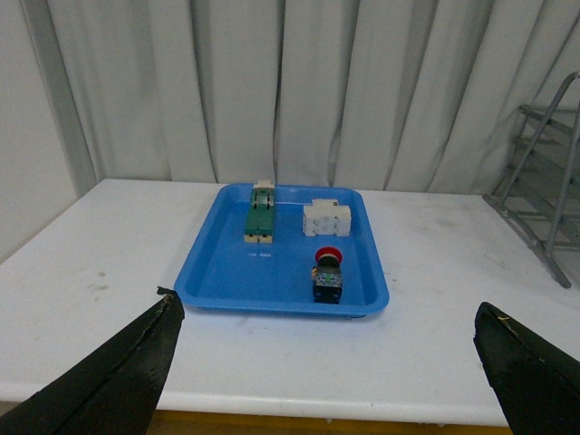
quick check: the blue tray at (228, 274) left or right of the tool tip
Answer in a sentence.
To reach the blue tray at (228, 274), the hand has to go left.
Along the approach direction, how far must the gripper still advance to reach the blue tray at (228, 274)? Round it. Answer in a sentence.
Looking down the gripper's axis, the fingertips are behind the blue tray at (228, 274) by 0.33 metres.
